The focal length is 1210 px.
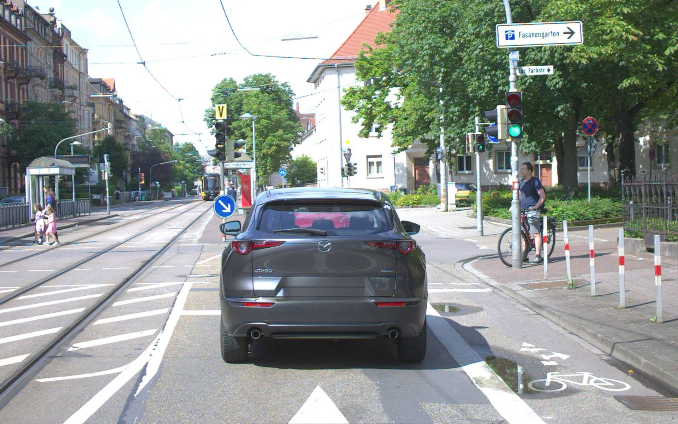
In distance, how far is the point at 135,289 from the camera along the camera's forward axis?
17717 mm

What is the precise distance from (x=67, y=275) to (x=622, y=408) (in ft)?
45.9

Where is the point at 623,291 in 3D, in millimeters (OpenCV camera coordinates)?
(3745, 1081, 15780)

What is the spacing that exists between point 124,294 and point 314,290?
7898 millimetres

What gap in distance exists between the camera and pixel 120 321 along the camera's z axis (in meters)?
13.6

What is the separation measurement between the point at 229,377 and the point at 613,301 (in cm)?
636

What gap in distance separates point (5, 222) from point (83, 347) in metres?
34.6

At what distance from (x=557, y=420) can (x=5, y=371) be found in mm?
4634

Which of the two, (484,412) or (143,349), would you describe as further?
(143,349)

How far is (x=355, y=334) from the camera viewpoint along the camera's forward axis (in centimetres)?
963

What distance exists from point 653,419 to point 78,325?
7.11 meters

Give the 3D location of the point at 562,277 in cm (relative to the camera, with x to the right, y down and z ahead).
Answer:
(351, 107, 1883)

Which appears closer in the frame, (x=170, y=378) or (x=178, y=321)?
(x=170, y=378)

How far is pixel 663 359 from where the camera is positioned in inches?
405

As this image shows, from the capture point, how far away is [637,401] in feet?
29.2

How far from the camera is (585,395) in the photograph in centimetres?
902

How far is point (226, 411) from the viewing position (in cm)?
842

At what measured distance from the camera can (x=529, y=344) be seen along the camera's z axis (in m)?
11.9

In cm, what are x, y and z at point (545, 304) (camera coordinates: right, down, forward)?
(260, 120, 1507)

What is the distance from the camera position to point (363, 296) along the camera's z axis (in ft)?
31.9

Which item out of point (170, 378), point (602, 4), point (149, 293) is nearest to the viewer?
point (170, 378)

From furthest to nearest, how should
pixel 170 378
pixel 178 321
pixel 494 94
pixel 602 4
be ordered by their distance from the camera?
pixel 494 94 → pixel 602 4 → pixel 178 321 → pixel 170 378

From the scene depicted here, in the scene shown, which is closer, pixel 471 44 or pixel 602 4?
pixel 602 4
